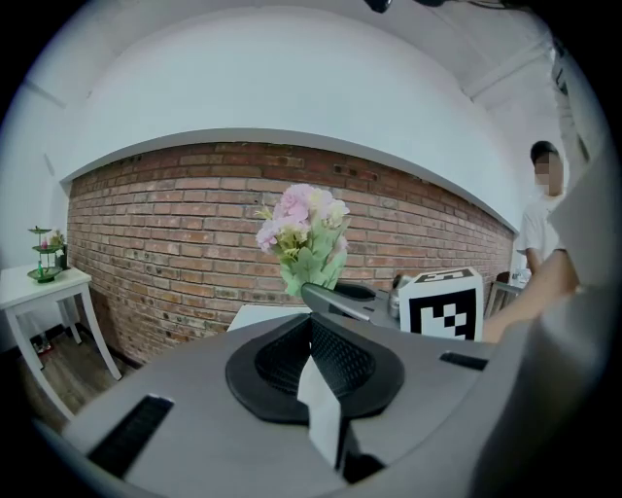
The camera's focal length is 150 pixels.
the surface at x=360, y=289 distance to camera - 20 cm.
viewer distance to the surface at x=364, y=330 - 8 cm.
the surface at x=386, y=296-to-surface at x=220, y=195 depth gap - 38 cm.
the surface at x=222, y=196 distance from viewpoint - 54 cm.
